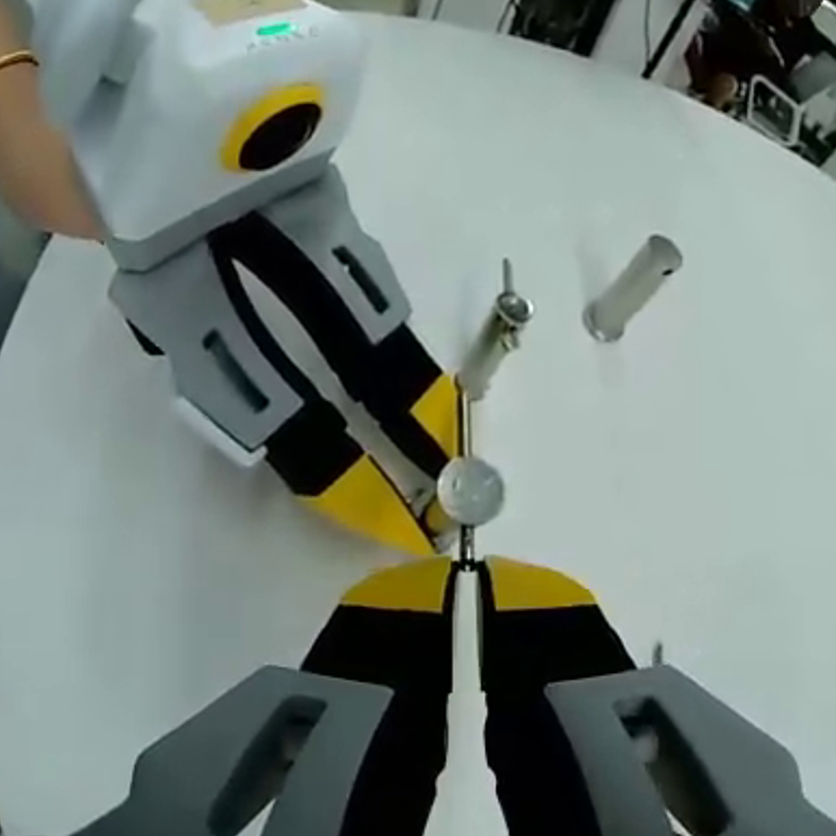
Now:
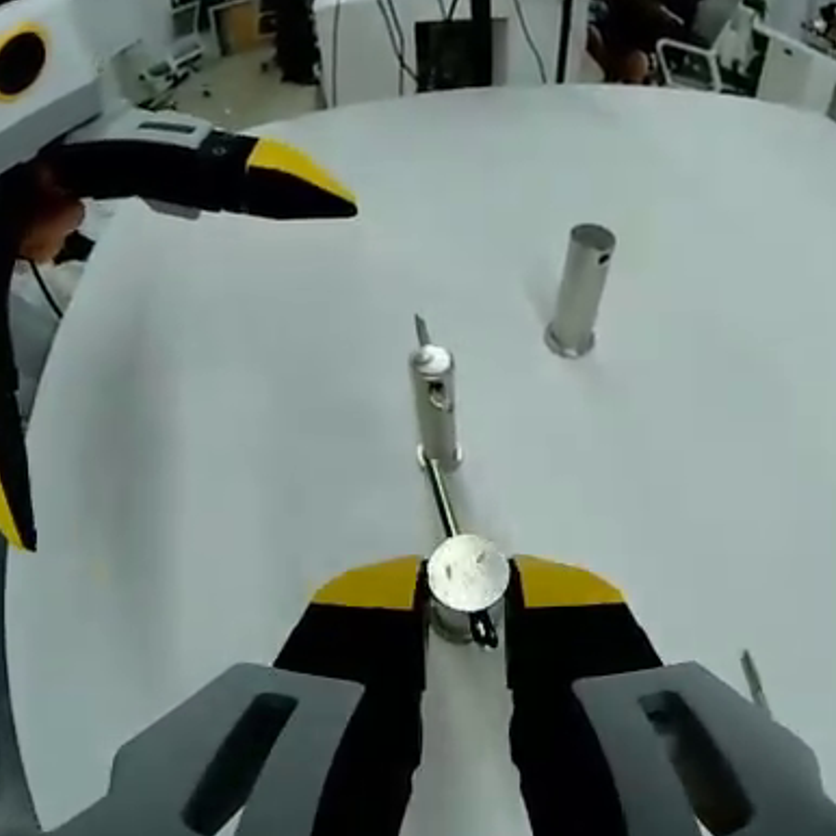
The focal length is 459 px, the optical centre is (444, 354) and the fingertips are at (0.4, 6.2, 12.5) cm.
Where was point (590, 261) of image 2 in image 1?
[654, 269]
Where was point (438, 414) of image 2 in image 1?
[497, 352]
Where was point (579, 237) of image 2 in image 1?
[653, 245]
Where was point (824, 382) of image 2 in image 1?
[797, 454]
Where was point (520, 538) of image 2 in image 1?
[516, 481]
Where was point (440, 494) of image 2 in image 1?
[463, 419]
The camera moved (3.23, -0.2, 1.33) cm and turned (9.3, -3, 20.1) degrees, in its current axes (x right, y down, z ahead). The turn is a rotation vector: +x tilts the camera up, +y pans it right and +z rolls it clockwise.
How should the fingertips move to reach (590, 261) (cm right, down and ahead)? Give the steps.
Same point in image 1: (654, 269)
Lens distortion: too large to triangulate
Depth by eye ≈ 17.7 cm
Right of the camera ≈ 5.9 cm
Down from the camera ≈ -3.8 cm
Offset = (right, down, depth) - fingertips = (5.9, -3.8, 17.7) - (0.4, 6.2, 12.5) = (5.5, -10.0, 5.2) cm
Would closing now pinch that exact spot? no
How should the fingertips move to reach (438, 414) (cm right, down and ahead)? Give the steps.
Same point in image 1: (497, 352)
Lens distortion: small
Corrected for the turn = (497, 352) rotated by (-9.3, 3, -20.1) degrees = (531, 403)
Disparity in x = 531 - 438 = 93 px
Pixels from centre = 531 - 444 = 87 px
Depth = (focal length × move right - pixels from centre × move ahead) / disparity = (459 × 3.23 - 87 × 1.33) / 93 = (1482.57 - 115.71) / 93 = 1366.86 / 93 = 14.7 cm
Right of the camera = (x - centre x) × depth / focal length = (438 - 444) × 14.7 / 459 = -0.2 cm
Down from the camera = (y - centre y) × depth / focal length = (414 - 354) × 14.7 / 459 = 1.9 cm
Offset = (right, down, depth) - fingertips = (-0.2, 1.9, 14.7) - (0.4, 6.2, 12.5) = (-0.6, -4.3, 2.2) cm
Would closing now pinch that exact spot? no
